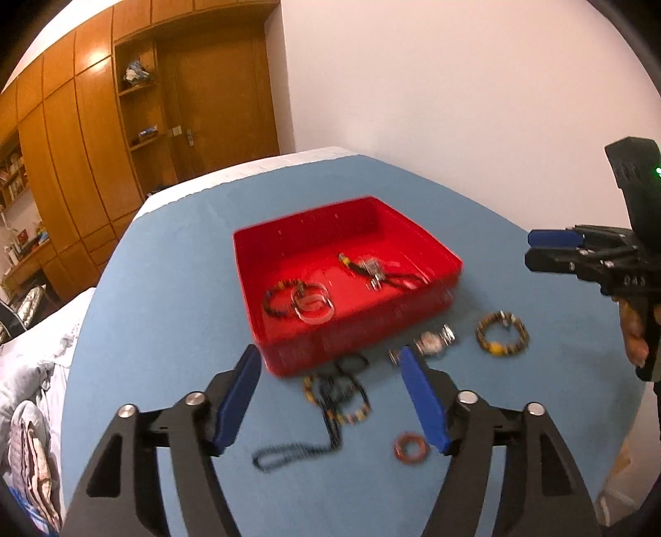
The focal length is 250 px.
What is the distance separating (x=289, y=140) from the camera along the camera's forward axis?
199.5 centimetres

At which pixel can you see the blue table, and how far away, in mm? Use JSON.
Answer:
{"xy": [165, 289], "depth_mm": 372}

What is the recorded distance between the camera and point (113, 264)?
1.539 feet

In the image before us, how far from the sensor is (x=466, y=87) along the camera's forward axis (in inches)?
18.16

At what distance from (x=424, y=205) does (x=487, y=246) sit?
0.196m

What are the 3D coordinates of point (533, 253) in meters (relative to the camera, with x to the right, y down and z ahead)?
(0.145, -0.018, 0.135)

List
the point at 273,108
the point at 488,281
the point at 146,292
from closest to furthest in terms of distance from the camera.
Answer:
the point at 488,281 → the point at 146,292 → the point at 273,108

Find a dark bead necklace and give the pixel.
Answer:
(335, 398)

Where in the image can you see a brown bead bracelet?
(501, 338)

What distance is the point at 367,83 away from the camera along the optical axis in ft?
2.669

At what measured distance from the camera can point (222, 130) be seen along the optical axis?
6.535 feet

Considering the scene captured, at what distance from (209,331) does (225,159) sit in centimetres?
244.9

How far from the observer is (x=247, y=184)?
0.755m

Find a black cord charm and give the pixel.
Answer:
[373, 270]

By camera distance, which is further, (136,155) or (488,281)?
(136,155)

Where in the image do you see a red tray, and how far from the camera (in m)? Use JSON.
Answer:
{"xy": [413, 231], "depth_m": 0.352}

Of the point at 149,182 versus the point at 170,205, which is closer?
the point at 170,205

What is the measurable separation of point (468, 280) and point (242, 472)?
1.222 ft

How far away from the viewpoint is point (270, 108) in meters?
2.064

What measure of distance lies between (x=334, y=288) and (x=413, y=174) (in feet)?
1.956

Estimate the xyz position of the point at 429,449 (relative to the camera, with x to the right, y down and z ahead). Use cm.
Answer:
(8.9, 14.9, 17.4)

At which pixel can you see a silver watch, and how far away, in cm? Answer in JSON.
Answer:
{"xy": [433, 340], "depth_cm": 25.8}

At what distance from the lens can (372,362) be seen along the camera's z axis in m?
0.254
